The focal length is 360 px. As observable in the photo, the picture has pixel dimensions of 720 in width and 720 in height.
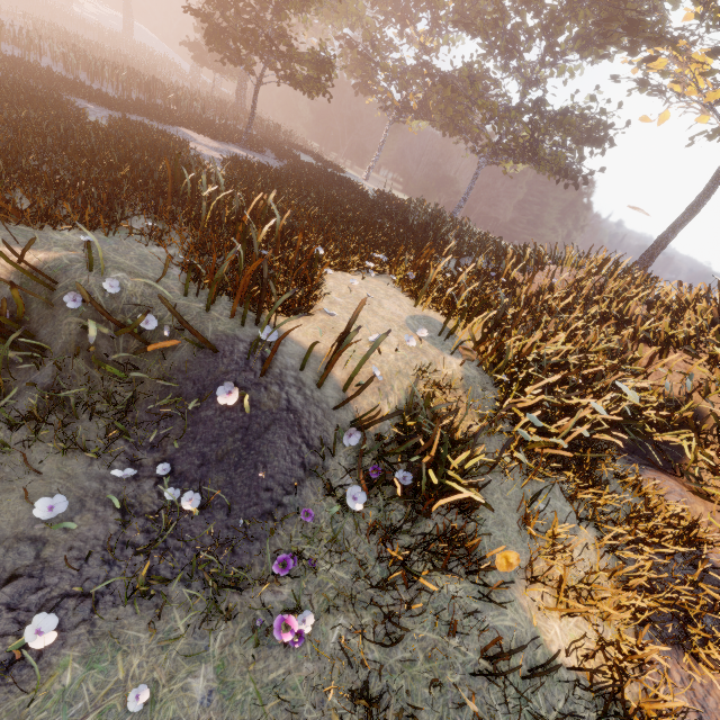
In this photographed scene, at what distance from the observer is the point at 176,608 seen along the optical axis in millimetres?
3145

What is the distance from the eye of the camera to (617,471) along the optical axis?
23.0 ft

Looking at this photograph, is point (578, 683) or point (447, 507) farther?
point (447, 507)

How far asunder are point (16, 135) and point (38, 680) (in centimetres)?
975

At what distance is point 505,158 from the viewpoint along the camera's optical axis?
3100cm

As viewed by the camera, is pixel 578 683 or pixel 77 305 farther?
pixel 77 305

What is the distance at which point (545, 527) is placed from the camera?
5215 mm

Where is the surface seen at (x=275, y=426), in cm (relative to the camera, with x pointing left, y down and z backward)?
(98, 78, -417)

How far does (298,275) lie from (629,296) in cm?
1182

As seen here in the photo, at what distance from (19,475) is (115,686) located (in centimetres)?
220

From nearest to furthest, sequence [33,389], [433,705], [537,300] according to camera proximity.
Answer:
1. [433,705]
2. [33,389]
3. [537,300]

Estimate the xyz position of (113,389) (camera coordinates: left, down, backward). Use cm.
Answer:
(324, 39, -472)

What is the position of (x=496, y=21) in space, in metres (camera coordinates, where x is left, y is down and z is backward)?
(-10.62, -26.26, -27.97)

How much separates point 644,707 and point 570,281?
40.2 ft

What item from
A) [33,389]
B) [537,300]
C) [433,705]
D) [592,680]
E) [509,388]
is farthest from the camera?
[537,300]

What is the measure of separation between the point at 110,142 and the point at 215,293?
7.68 metres

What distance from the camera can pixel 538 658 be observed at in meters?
3.61

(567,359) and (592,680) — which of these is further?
(567,359)

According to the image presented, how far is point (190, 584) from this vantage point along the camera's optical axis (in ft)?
10.9

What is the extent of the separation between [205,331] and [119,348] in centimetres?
115

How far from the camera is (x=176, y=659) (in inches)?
113

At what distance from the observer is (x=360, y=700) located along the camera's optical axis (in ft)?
8.79

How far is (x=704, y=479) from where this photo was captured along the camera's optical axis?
8125 mm
